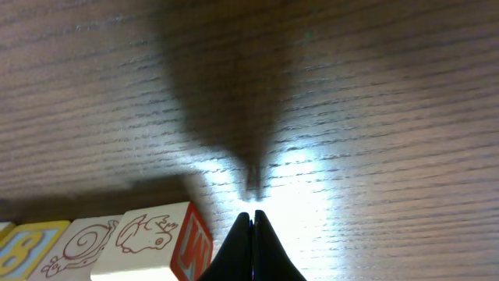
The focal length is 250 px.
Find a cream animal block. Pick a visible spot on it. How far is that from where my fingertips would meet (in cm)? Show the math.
Where the fingertips would meet: pixel (246, 232), depth ~ 9.5 cm
Cream animal block: pixel (158, 249), depth ~ 8.5 cm
Ahead = object depth - fingertip depth = 8.5 - 9.5 = -1.0 cm
Right of the fingertips ~ -3.0 cm
Down from the fingertips ~ 0.2 cm
Total distance = sqrt(ahead**2 + right**2 + down**2) = sqrt((-1.0)**2 + (-3.0)**2 + 0.2**2) = 3.2 cm
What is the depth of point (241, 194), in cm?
10.1
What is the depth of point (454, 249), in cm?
11.3
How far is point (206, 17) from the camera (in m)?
0.068
